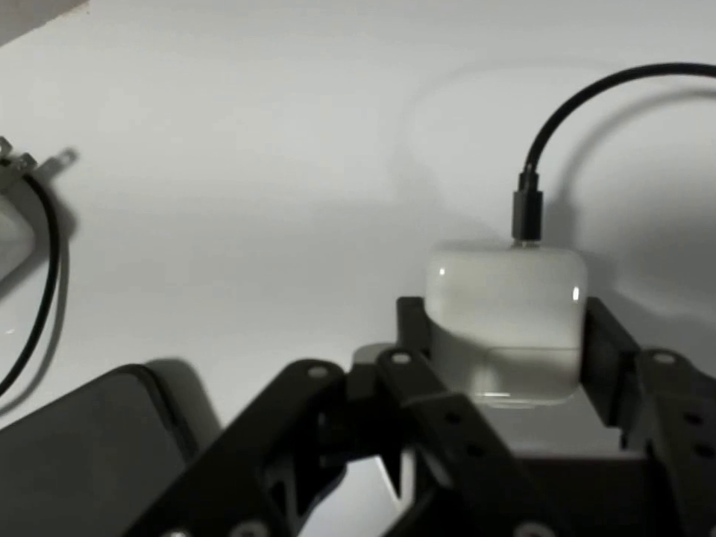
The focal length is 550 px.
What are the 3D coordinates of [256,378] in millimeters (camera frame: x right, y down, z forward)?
(-33, 36, 183)

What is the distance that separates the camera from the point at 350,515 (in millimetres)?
170

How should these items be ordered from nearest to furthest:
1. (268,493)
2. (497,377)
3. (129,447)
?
(268,493) → (497,377) → (129,447)

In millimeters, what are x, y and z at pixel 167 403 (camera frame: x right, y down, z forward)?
(-60, 43, 178)

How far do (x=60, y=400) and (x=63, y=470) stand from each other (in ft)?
0.070

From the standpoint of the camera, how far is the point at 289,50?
0.212 meters

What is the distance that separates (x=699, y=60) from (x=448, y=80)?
3.66 inches

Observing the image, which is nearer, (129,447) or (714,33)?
(129,447)

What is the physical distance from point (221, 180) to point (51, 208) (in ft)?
0.201

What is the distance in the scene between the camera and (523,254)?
0.486ft

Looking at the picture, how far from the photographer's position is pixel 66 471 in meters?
0.171

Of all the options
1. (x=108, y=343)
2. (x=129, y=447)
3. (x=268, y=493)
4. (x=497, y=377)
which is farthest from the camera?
(x=108, y=343)

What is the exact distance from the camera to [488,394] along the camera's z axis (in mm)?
149

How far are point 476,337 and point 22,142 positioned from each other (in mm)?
181

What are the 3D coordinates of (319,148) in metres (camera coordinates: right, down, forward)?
(-0.014, -0.044, 0.201)

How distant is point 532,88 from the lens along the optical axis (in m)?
0.197

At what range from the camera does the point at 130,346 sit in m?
0.191

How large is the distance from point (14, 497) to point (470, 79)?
7.88 inches

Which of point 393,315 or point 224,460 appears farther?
point 393,315

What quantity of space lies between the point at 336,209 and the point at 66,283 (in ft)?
0.315

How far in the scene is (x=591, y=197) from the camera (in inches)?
7.27

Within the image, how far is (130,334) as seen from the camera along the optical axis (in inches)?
7.55

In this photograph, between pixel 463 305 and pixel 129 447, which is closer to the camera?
pixel 463 305
